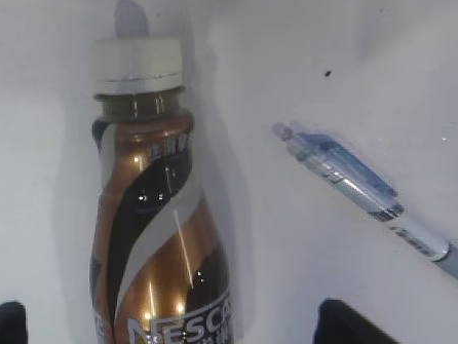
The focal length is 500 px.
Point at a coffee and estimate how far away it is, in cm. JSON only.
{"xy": [159, 302], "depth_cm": 18.1}
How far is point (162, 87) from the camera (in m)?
0.169
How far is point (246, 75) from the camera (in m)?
0.208
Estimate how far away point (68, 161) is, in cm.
21.7
